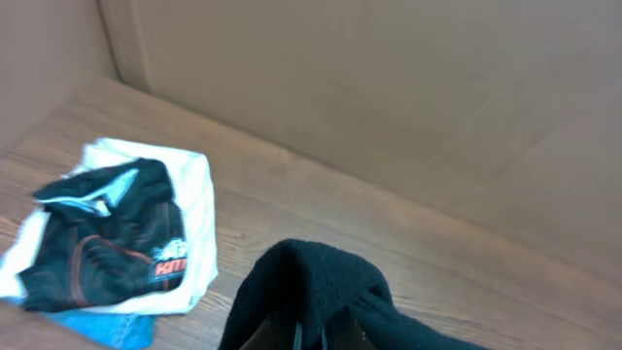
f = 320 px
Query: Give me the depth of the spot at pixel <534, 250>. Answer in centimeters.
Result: 82.9 centimeters
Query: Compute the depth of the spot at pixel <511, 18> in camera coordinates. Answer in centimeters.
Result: 44.7 centimeters
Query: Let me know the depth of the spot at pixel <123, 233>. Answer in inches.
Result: 17.9 inches
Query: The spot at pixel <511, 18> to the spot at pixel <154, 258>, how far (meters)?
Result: 0.622 meters
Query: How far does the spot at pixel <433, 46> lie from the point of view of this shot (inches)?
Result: 19.9 inches
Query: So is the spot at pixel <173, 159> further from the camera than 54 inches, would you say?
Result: no
